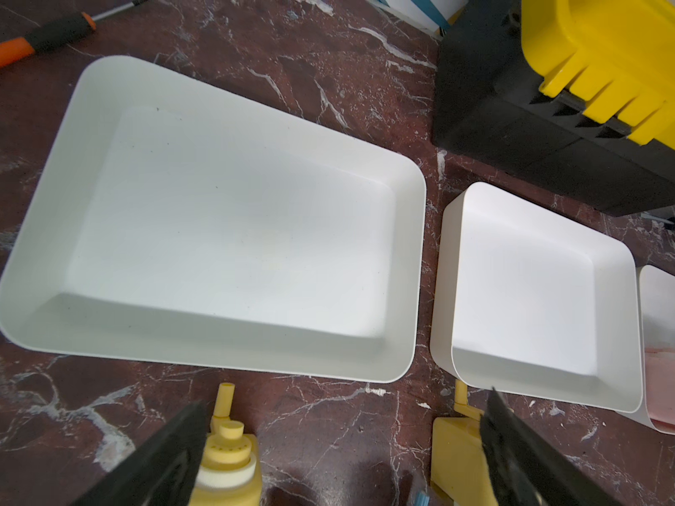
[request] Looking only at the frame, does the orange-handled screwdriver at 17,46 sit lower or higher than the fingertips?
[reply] In the frame, the orange-handled screwdriver at 17,46 appears higher than the fingertips.
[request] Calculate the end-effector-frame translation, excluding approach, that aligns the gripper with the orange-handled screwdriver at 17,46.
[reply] Approximately 23.3 cm to the left and 12.0 cm up.
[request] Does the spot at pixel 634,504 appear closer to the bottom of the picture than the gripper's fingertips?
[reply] Yes.
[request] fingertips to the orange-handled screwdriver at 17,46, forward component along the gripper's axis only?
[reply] 18.1 cm ahead.
